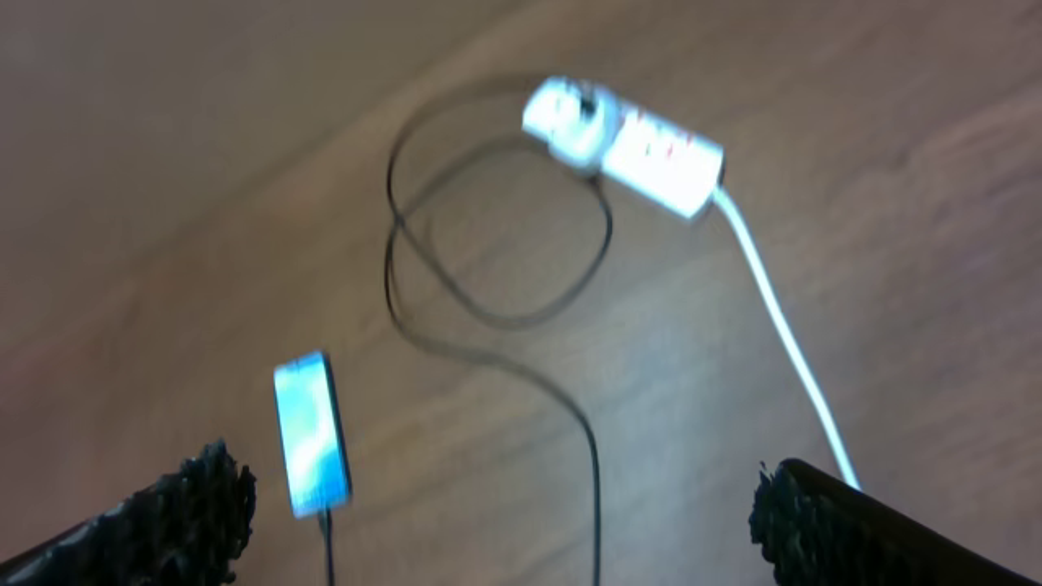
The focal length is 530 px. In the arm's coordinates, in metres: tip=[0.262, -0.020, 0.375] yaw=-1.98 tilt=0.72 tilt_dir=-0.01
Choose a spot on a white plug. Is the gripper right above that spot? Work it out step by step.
White plug: pixel (606, 137)
Where the gripper would land: (665, 428)
Error right in the image ≈ -0.036 m
Error up in the image ≈ 0.260 m
Image right, in the arm's axes = (cos(yaw), sin(yaw)) = (cos(-1.98), sin(-1.98)) = (-0.398, -0.917)
Image up, in the arm's axes = (-sin(yaw), cos(yaw)) = (0.917, -0.398)
Move = error right * image right + error up * image up = -0.036 * (-0.398, -0.917) + 0.260 * (0.917, -0.398) = (0.253, -0.070) m
Goal = tip + move = (0.262, -0.020) + (0.253, -0.070) = (0.515, -0.090) m
Length of the move = sqrt(0.253^2 + (-0.070)^2) = 0.263 m
Lined up (within 0.02 m)? 0.263 >= 0.02, so no
